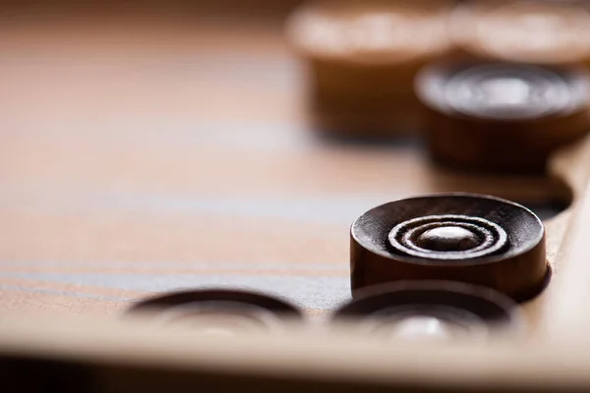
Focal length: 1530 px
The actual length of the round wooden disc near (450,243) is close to 30 mm.
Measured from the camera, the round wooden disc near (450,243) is 239 mm away.
